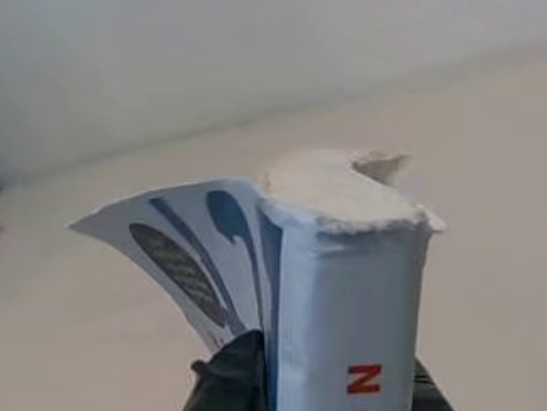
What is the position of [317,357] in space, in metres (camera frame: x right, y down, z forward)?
(0.004, 0.015, 0.065)

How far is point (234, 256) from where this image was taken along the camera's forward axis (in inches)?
4.50

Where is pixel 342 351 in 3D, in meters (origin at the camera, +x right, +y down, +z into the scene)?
(0.007, 0.014, 0.065)

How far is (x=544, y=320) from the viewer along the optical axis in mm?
418

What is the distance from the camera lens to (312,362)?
6.5cm

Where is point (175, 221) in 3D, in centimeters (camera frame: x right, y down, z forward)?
(-1.8, 0.3, 12.3)

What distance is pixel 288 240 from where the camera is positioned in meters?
0.066

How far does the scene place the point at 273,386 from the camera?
0.241ft

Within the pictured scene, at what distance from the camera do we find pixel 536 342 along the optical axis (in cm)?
40.6

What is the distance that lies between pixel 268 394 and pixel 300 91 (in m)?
0.901

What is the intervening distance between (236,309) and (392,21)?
79.4cm

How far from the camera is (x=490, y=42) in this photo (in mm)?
839

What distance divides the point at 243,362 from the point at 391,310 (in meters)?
0.027

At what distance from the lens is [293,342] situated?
2.59 inches

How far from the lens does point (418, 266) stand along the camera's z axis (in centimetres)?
6.7
